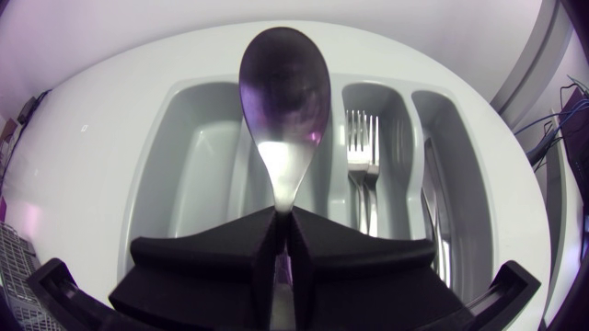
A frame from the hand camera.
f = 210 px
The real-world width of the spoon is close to 33 mm.
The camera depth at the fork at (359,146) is 180 mm.
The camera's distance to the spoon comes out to 78 mm.
